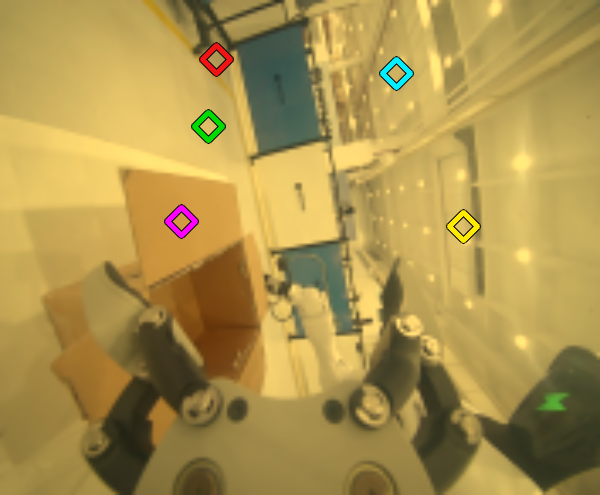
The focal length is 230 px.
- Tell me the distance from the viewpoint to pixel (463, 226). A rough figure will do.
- 462 cm
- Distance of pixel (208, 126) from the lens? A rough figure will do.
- 213 cm
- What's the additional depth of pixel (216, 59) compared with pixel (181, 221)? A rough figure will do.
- 224 cm
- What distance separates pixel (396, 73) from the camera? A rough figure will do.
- 524 cm
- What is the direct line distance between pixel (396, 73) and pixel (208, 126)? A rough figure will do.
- 561 cm
